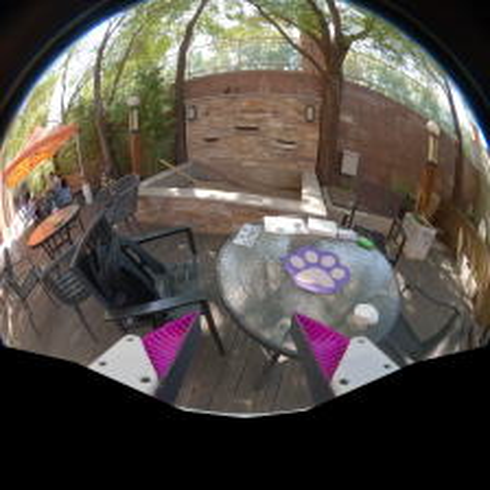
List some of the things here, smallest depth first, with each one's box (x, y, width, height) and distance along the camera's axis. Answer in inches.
1. white round object: [354, 304, 24, 22]; 19.4 in
2. black backpack: [90, 230, 76, 78]; 25.3 in
3. purple paw mat: [284, 247, 66, 46]; 28.1 in
4. green object: [357, 236, 17, 13]; 33.1 in
5. white paper: [234, 223, 26, 24]; 35.2 in
6. white paper: [265, 217, 43, 17]; 38.7 in
7. black chair: [72, 214, 153, 140]; 42.4 in
8. black chair: [341, 182, 66, 85]; 58.9 in
9. black chair: [96, 173, 46, 61]; 60.5 in
10. lamp post: [127, 96, 15, 79]; 86.6 in
11. white electrical box: [341, 151, 18, 24]; 117.8 in

